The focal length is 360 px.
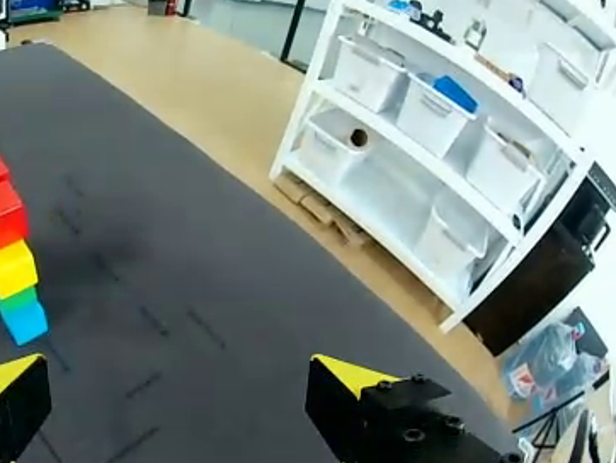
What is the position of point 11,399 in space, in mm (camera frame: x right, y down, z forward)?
(-71, 45, 61)

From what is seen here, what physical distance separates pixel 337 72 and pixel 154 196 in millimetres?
1227

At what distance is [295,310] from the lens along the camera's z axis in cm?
34.5

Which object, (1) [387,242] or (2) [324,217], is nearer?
(1) [387,242]

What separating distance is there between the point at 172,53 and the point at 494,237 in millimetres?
2599

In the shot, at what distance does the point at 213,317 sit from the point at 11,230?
0.18 meters

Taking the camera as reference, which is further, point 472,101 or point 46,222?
point 472,101

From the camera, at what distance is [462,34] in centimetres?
141.9

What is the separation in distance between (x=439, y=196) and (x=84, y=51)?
2563 millimetres

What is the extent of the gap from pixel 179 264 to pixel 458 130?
1.22 metres

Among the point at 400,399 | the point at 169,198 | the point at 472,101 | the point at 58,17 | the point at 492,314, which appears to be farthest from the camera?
the point at 58,17

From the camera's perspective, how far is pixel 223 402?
0.25 m

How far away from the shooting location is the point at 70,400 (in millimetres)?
195

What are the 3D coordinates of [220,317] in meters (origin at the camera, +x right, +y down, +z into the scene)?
(-0.075, 0.076, 0.304)

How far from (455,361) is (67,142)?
1602 mm

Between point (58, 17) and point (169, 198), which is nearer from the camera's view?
point (169, 198)

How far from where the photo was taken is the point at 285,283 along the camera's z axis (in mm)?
363

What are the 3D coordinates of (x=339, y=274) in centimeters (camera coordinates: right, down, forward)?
(3.7, 4.8, 40.6)

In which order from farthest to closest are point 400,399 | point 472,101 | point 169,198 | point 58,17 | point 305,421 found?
point 58,17 → point 472,101 → point 169,198 → point 305,421 → point 400,399

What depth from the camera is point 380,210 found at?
165.9cm

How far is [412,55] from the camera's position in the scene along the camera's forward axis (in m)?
1.56

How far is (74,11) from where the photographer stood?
2567mm

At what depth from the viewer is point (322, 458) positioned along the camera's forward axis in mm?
252
